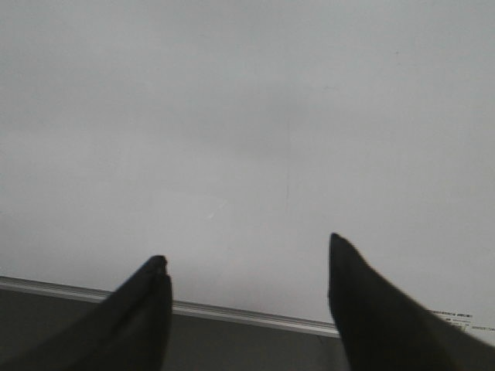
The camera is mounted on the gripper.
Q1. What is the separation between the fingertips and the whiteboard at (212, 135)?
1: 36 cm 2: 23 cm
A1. 2: 23 cm

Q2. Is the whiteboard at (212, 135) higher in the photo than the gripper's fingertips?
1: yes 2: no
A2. 1: yes

